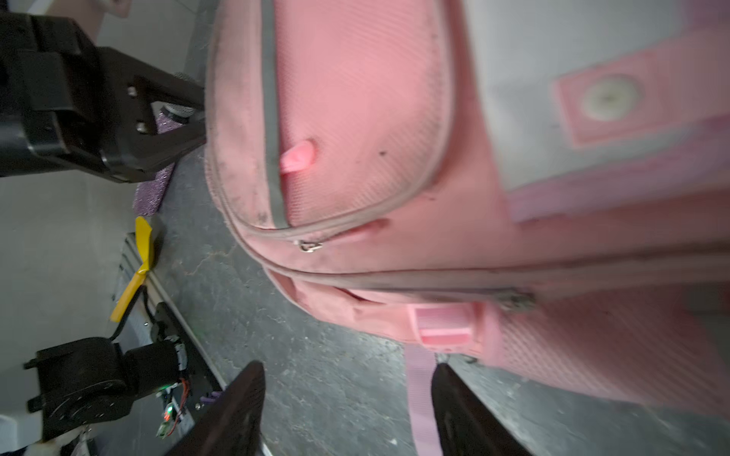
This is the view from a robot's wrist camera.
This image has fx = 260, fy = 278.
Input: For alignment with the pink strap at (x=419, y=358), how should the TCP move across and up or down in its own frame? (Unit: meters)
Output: 0.051 meters right, then 0.088 meters down.
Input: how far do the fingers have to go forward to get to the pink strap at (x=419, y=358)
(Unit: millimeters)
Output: 76 millimeters.
